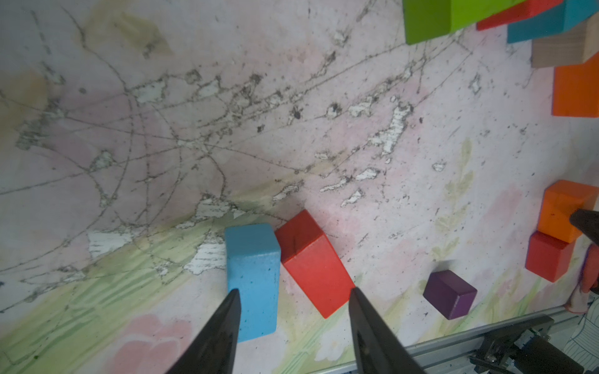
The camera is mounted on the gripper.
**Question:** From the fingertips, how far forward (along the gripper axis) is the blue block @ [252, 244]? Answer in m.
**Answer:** 0.03 m

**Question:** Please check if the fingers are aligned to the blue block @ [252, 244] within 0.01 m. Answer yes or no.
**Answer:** No

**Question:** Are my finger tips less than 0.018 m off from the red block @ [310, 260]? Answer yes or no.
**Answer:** No

